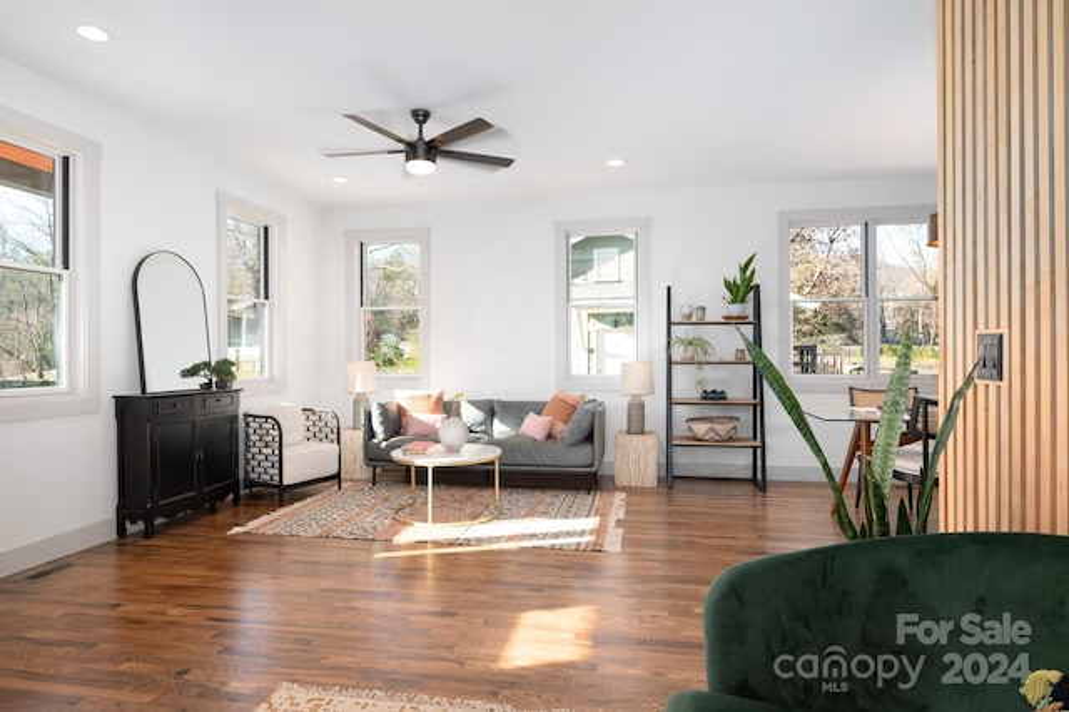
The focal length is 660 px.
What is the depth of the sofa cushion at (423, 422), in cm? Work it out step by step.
Edge pixels: (402, 415), (444, 418)
Real span ≈ 40.6 cm
Apparent span = sqrt((444 - 402)^2 + (418 - 415)^2) = 42 px
Depth = focal length * real span / apparent span = 660 * 40.6 / 42 = 638.0 cm
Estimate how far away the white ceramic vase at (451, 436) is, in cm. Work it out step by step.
Edge pixels: (453, 416), (453, 452)
Real span ≈ 26.2 cm
Apparent span = 452 - 416 = 36 px
Depth = focal length * real span / apparent span = 660 * 26.2 / 36 = 480.3 cm
